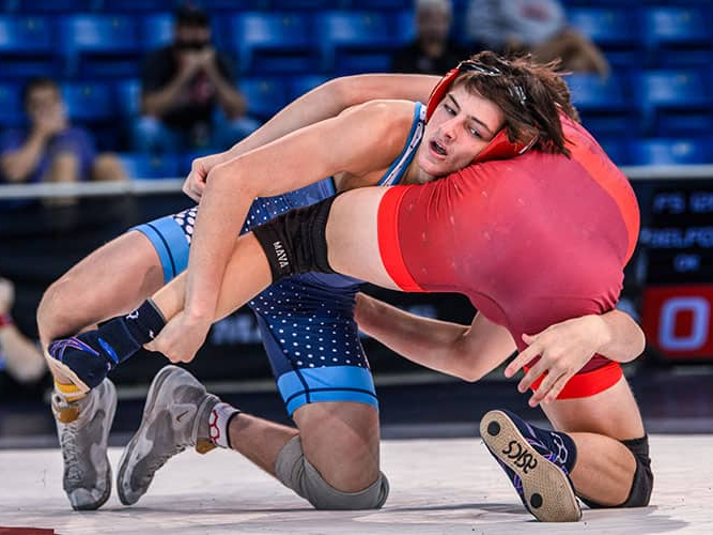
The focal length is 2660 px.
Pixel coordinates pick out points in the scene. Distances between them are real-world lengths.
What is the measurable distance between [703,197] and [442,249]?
664 cm

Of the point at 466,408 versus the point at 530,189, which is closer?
the point at 530,189

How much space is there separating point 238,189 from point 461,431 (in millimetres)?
3908

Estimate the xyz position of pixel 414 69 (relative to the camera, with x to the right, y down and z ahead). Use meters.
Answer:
(0.29, -1.01, 13.55)

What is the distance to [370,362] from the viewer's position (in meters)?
11.6

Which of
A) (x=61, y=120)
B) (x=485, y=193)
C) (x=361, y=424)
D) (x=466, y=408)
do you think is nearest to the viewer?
(x=485, y=193)

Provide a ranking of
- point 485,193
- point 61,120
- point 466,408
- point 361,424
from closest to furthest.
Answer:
point 485,193 → point 361,424 → point 466,408 → point 61,120

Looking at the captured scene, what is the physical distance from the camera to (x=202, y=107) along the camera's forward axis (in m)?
13.3

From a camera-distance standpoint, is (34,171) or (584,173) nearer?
(584,173)

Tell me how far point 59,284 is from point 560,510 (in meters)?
1.49

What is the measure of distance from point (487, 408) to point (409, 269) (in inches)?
195

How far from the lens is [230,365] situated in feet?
37.6

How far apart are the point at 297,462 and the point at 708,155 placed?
855 centimetres

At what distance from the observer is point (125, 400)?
11145mm

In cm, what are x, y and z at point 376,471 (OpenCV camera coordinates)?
(5, 49, 641)

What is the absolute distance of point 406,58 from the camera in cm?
1366

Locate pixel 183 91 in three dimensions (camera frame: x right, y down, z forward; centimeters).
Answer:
(-86, -87, 1317)

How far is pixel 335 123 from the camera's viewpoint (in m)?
5.56

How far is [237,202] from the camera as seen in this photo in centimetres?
548

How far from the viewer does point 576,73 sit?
1475 centimetres

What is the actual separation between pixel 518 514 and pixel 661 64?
10378mm

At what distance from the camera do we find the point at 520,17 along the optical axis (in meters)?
14.4

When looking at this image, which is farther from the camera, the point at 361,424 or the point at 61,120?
the point at 61,120
